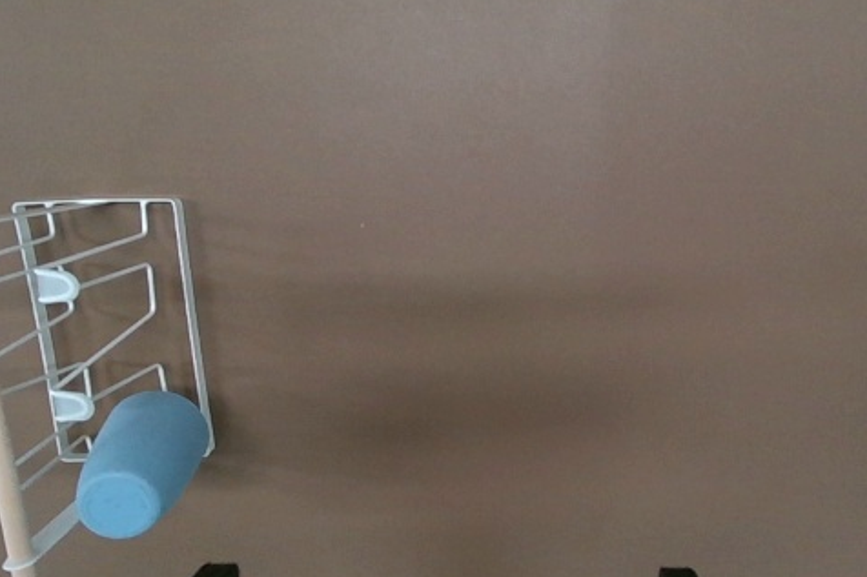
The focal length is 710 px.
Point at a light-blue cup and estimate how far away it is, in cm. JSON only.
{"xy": [150, 448], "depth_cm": 50.3}
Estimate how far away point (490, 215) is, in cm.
58.7
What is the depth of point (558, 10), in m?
0.546
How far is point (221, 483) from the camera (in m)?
0.647
